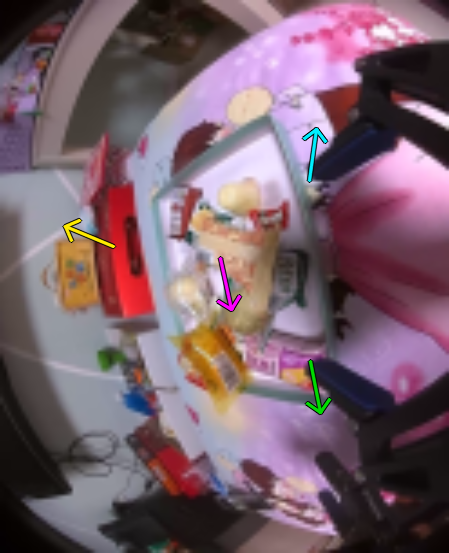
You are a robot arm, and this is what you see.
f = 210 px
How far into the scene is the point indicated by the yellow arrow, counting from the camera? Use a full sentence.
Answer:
In this image, the depth of the point indicated by the yellow arrow is roughly 52.6 centimeters.
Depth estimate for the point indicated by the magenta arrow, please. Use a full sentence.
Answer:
Looking through the camera, the point indicated by the magenta arrow is about 21.6 centimeters away.
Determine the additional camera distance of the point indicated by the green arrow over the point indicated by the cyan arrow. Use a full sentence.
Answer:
From the viewpoint, the point indicated by the green arrow is farther than the point indicated by the cyan arrow by approximately 4.5 centimeters.
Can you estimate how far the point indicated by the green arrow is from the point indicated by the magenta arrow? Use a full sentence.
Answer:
As the crow flies, the point indicated by the magenta arrow to the point indicated by the green arrow is 16.8 centimeters.
